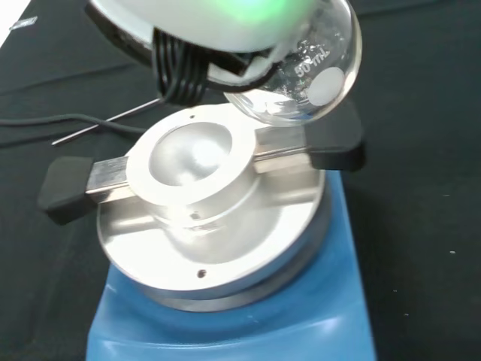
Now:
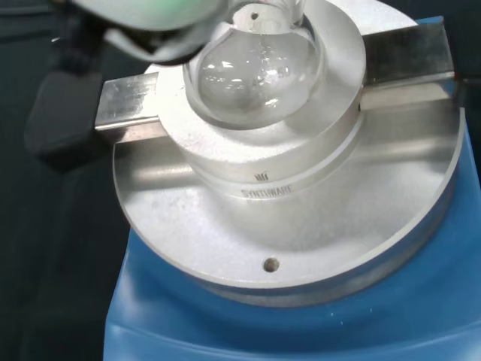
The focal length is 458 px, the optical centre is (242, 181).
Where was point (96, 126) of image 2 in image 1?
[87, 191]
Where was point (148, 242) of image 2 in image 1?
[120, 267]
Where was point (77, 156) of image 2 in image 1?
[73, 212]
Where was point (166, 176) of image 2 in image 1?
[134, 223]
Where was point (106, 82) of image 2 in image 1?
[95, 163]
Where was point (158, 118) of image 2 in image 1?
[128, 183]
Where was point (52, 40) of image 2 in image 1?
[53, 143]
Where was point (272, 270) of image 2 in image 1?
[202, 276]
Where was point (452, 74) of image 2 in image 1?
[304, 148]
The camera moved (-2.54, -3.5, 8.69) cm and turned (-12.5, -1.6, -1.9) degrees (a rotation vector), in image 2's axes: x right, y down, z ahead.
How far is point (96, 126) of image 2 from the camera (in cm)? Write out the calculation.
Same point in image 1: (87, 191)
Lens distortion: small
With the camera's turn undone = (87, 191) rotated by (12.5, 1.6, 1.9) degrees = (100, 85)
Disparity in y = 85 - 126 = -41 px
Pixels from centre = 85 - 181 = -96 px
Depth = (focal length × move down - pixels from centre × move ahead) / disparity = (458 × (-3.5) - (-96) × 8.69) / (-41) = (-1603 - (-834.24)) / (-41) = -768.76 / (-41) = 18.8 cm
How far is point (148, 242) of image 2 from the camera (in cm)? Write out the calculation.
Same point in image 1: (120, 267)
Lens distortion: small
With the camera's turn undone = (120, 267) rotated by (12.5, 1.6, 1.9) degrees = (134, 162)
Disparity in y = 162 - 242 = -80 px
Pixels from centre = 162 - 181 = -19 px
Depth = (focal length × move down - pixels from centre × move ahead) / disparity = (458 × (-3.5) - (-19) × 8.69) / (-80) = (-1603 - (-165.11)) / (-80) = -1437.89 / (-80) = 18.0 cm
